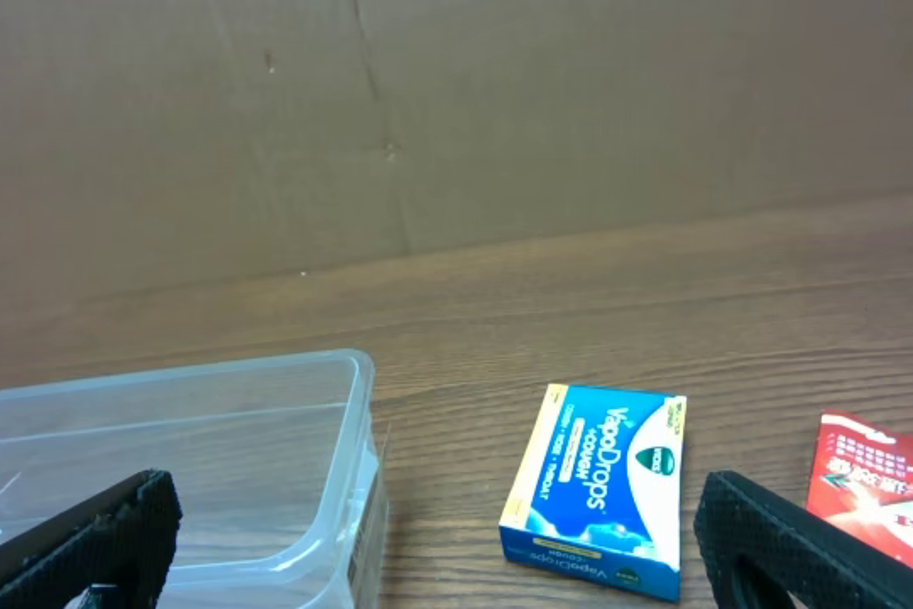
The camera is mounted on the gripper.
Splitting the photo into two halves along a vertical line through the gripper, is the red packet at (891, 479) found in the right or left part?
right

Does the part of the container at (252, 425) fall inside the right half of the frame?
no

